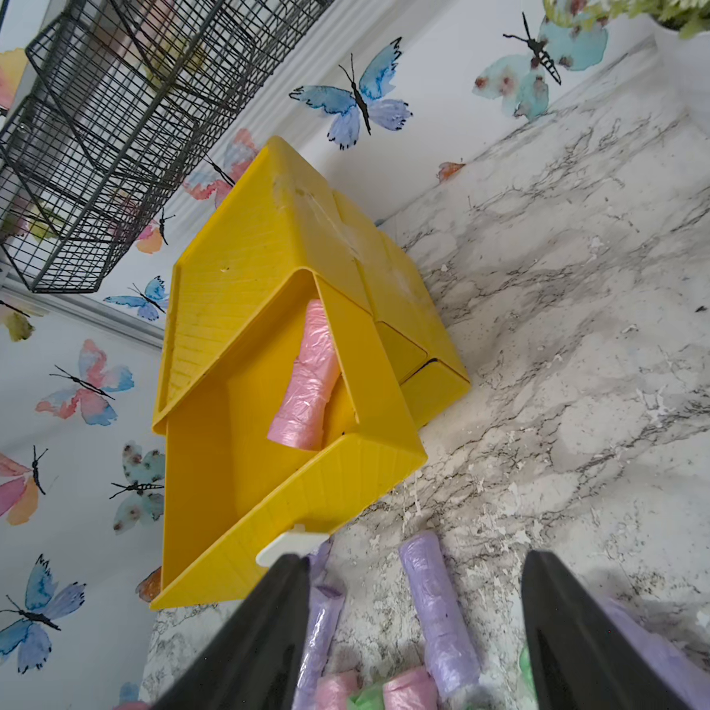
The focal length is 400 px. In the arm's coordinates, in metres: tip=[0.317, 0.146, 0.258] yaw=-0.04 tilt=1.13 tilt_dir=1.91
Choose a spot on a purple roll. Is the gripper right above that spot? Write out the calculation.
Purple roll: pixel (451, 654)
Spot straight below the gripper: (638, 597)
Error right in the image ~ -0.132 m
Error up in the image ~ -0.034 m
Image right, in the arm's axes = (cos(yaw), sin(yaw)) = (cos(-0.04), sin(-0.04)) = (0.999, -0.040)
Image up, in the arm's axes = (-sin(yaw), cos(yaw)) = (0.040, 0.999)
Move = error right * image right + error up * image up = -0.132 * (0.999, -0.040) + (-0.034) * (0.040, 0.999) = (-0.133, -0.029) m
New position = tip + move = (0.317, 0.146) + (-0.133, -0.029) = (0.184, 0.117) m
Length of the move = sqrt((-0.133)**2 + (-0.029)**2) = 0.136 m
Lined up (within 0.02 m)? 0.136 >= 0.02, so no
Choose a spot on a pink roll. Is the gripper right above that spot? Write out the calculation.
Pink roll: pixel (297, 425)
Spot straight below the gripper: (638, 597)
Error right in the image ~ -0.151 m
Error up in the image ~ 0.093 m
Image right, in the arm's axes = (cos(yaw), sin(yaw)) = (cos(-0.04), sin(-0.04)) = (0.999, -0.040)
Image up, in the arm's axes = (-sin(yaw), cos(yaw)) = (0.040, 0.999)
Move = error right * image right + error up * image up = -0.151 * (0.999, -0.040) + 0.093 * (0.040, 0.999) = (-0.147, 0.099) m
New position = tip + move = (0.317, 0.146) + (-0.147, 0.099) = (0.170, 0.245) m
Length of the move = sqrt((-0.147)**2 + 0.099**2) = 0.177 m
Lined up (within 0.02 m)? 0.177 >= 0.02, so no
